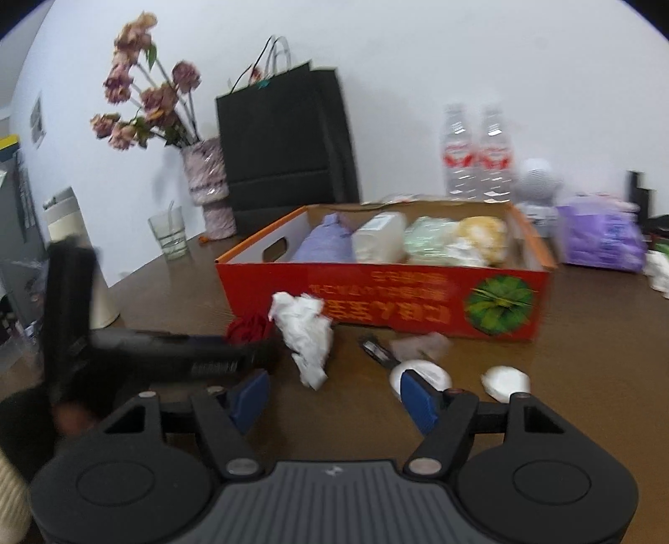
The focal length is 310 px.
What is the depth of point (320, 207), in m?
0.478
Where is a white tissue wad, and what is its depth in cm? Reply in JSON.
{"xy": [305, 329], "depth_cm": 23.7}
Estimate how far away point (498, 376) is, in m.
0.193
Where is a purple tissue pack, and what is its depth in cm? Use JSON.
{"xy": [598, 244], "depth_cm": 29.1}
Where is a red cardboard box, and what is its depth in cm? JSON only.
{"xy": [451, 301], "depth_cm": 23.7}
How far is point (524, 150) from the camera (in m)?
0.428
